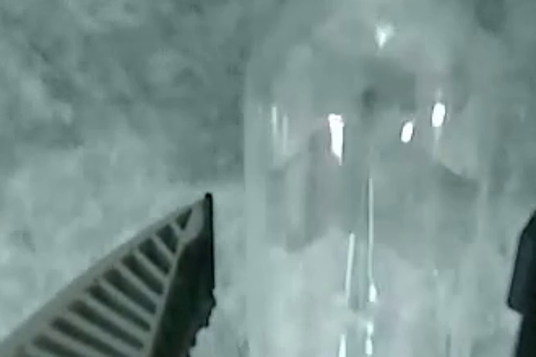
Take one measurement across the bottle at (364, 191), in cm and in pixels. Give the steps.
True size ≈ 4.5 cm
Endpoints: (246, 190), (485, 193)
Apparent size = √((485 − 246)² + (193 − 190)²) = 239 px
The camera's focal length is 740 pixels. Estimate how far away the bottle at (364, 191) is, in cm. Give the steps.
Depth = focal length × true size ÷ apparent size = 740 × 4.5 ÷ 239 = 13.9 cm
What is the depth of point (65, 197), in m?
0.132
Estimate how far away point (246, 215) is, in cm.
13.8
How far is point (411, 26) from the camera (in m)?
0.124
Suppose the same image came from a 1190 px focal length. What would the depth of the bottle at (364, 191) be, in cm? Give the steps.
Depth = focal length × true size ÷ apparent size = 1190 × 4.5 ÷ 239 = 22.4 cm
